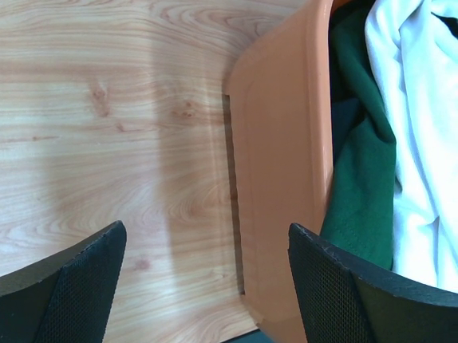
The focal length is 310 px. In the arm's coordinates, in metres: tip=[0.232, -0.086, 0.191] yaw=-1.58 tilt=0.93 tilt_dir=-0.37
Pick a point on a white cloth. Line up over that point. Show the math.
White cloth: pixel (412, 49)
Where the gripper would land: (129, 204)
Offset right in the picture: about 0.162 m
Offset up in the picture: about 0.118 m
Picture right, in the arm's axes = (cos(yaw), sin(yaw)) = (cos(-1.58), sin(-1.58)) = (-0.009, -1.000)
Picture up, in the arm's axes = (-sin(yaw), cos(yaw)) = (1.000, -0.009)
Move = offset right * picture right + offset up * picture up = 0.162 * (-0.009, -1.000) + 0.118 * (1.000, -0.009) = (0.117, -0.163) m
Goal = tip + move = (0.232, -0.086) + (0.117, -0.163) = (0.349, -0.249) m
Length of the move = sqrt(0.117^2 + (-0.163)^2) = 0.201 m
Lined up before the move (within 0.02 m)? 0.201 >= 0.02, so no
